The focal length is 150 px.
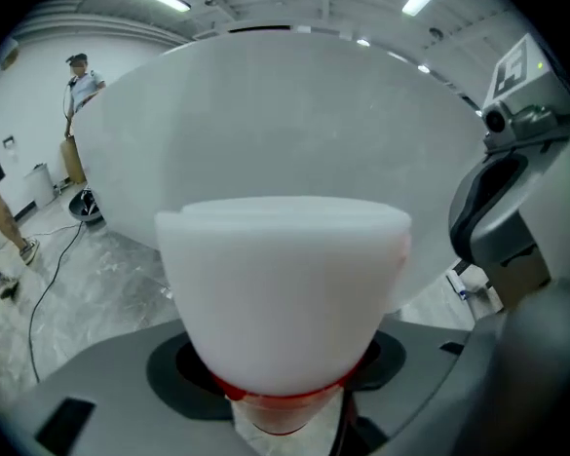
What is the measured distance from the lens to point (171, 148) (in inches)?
9.01

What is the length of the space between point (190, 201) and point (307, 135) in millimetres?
279

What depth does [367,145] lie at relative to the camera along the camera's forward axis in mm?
188

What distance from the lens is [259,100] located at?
6.84 inches

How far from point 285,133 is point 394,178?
18.6cm

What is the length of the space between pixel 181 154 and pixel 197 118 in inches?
3.15

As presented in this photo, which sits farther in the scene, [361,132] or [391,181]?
[391,181]

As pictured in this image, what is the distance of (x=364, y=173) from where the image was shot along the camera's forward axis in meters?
0.214

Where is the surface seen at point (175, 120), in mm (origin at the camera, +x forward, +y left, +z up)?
(195, 193, 199)

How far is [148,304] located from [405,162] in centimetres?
69.2

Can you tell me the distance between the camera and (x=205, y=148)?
8.87 inches

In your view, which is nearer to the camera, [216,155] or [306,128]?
[306,128]

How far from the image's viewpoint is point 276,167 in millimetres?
232

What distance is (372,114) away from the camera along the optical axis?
0.525 ft

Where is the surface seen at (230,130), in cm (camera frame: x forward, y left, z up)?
(20.3, 8.5, 15.7)

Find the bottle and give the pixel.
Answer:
(283, 289)

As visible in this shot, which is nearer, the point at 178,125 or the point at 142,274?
the point at 178,125

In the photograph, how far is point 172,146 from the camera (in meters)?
0.226
